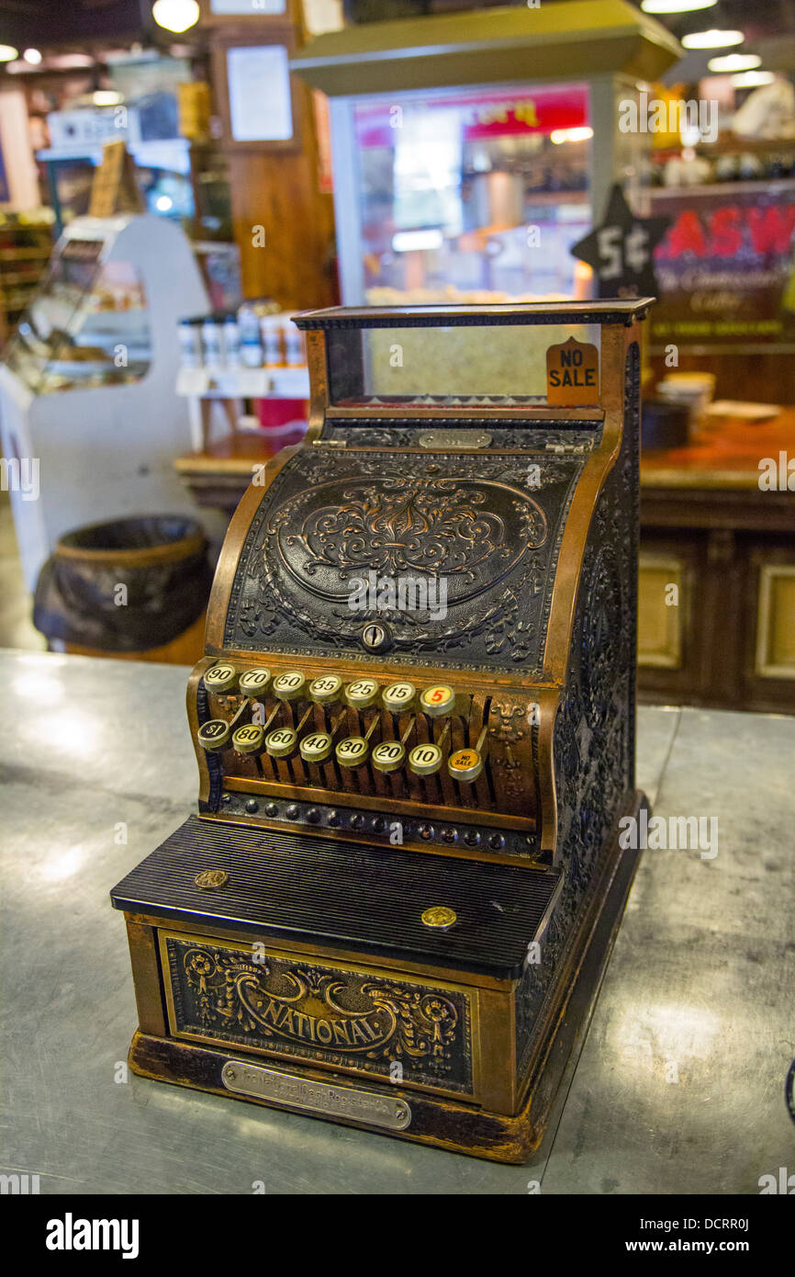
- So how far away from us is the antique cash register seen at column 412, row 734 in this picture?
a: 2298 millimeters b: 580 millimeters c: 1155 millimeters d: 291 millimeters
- c
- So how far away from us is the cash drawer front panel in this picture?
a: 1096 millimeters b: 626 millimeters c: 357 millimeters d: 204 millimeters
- a
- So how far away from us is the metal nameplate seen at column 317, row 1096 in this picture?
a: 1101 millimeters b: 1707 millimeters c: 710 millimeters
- a
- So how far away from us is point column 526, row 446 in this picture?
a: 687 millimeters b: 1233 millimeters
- b
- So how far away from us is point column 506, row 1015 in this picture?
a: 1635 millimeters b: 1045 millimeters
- b
